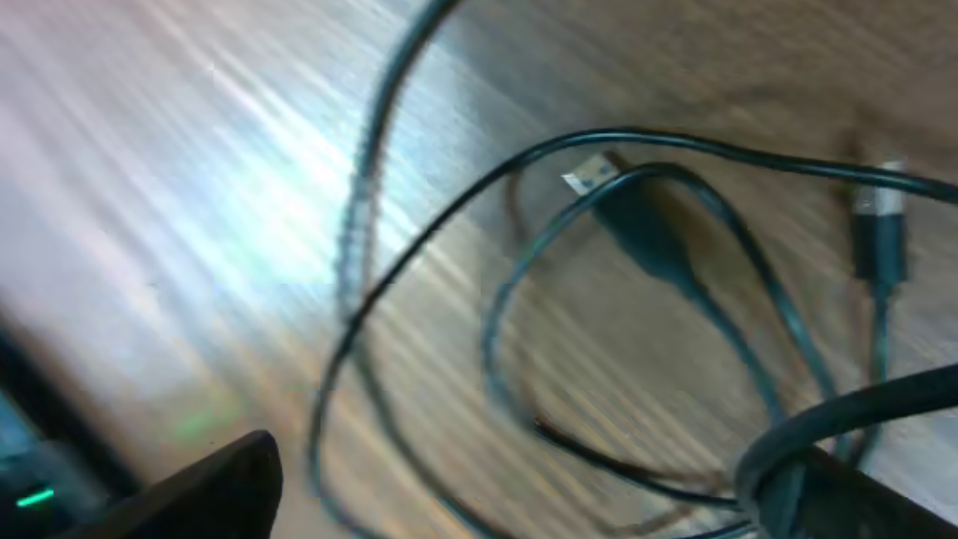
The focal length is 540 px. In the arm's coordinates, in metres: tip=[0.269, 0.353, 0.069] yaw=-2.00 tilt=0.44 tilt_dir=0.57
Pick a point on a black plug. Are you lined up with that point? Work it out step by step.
Black plug: at (643, 229)
Spot straight below the gripper: (622, 331)
Offset right in the image ≈ 0.005 m
Offset up in the image ≈ 0.032 m
Image right, in the arm's axes = (cos(yaw), sin(yaw)) = (cos(-2.00), sin(-2.00)) = (-0.416, -0.909)
Image up, in the arm's axes = (-sin(yaw), cos(yaw)) = (0.909, -0.416)
Move = offset right × image right + offset up × image up = 0.005 × (-0.416, -0.909) + 0.032 × (0.909, -0.416) = (0.027, -0.018) m
New position = tip + move = (0.269, 0.353) + (0.027, -0.018) = (0.296, 0.335) m
Length of the move = √(0.027² + (-0.018)²) = 0.032 m
Lined up (within 0.02 m)? 0.032 ≥ 0.02, so no
